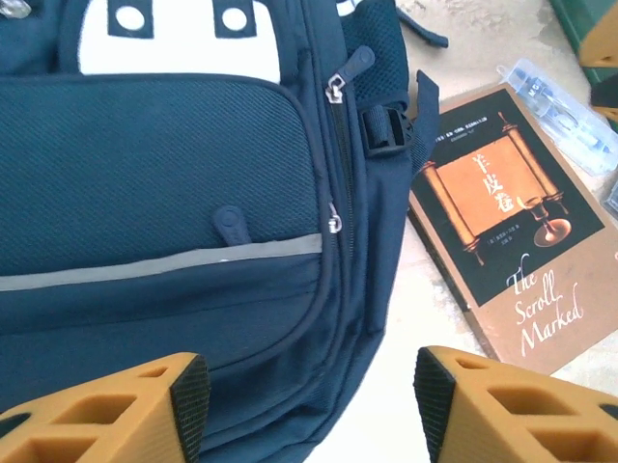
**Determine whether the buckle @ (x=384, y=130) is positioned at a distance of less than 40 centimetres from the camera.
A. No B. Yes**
B

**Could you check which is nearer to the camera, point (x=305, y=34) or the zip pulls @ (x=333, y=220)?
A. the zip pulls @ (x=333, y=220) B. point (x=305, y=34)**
A

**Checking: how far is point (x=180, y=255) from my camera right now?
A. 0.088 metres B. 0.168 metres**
B

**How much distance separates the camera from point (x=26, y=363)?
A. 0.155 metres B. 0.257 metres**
A

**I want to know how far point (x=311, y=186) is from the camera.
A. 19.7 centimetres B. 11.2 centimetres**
A

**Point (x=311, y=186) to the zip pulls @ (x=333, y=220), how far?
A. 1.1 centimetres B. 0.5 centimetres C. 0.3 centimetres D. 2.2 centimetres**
D

